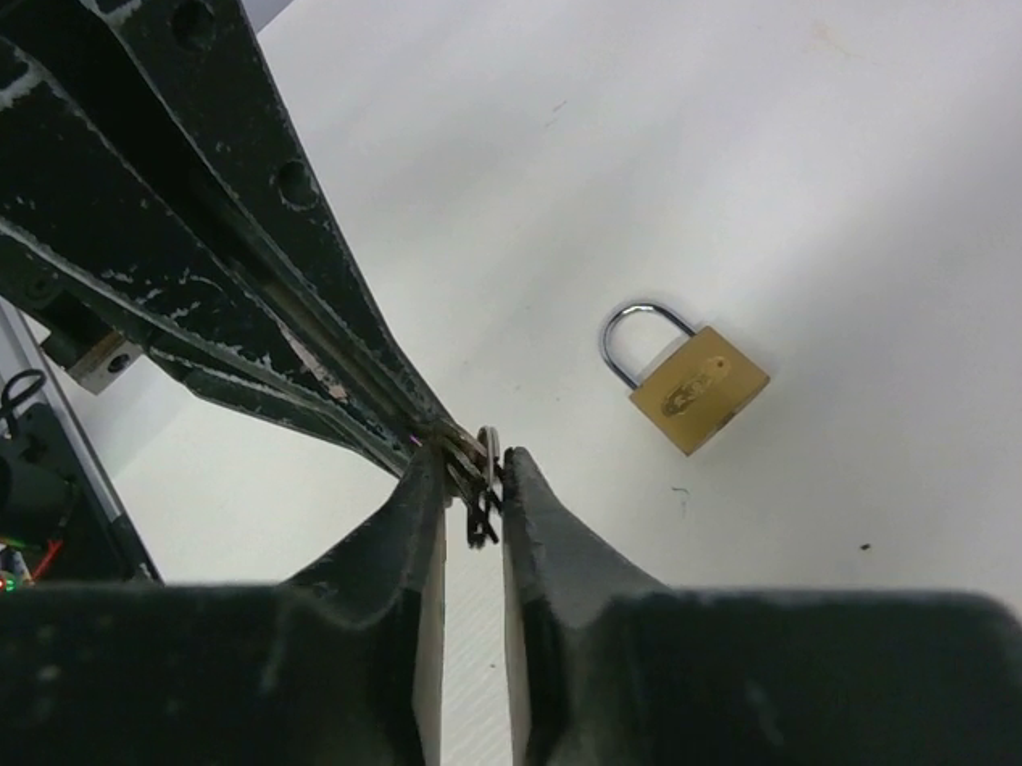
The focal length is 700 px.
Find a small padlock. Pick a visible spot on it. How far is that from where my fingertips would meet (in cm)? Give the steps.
Where the fingertips would meet: pixel (475, 460), depth ≈ 15.0 cm
Small padlock: pixel (706, 379), depth ≈ 41.8 cm
Ahead = object depth - fingertip depth = 41.8 - 15.0 = 26.8 cm
Right of the fingertips ≈ 13.6 cm
Down from the fingertips ≈ -1.8 cm
Straight-line distance = sqrt(ahead^2 + right^2 + down^2) = sqrt(26.8^2 + 13.6^2 + (-1.8)^2) = 30.1 cm
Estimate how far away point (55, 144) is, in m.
0.104
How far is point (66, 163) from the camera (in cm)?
10.6
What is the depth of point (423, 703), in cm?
7.5
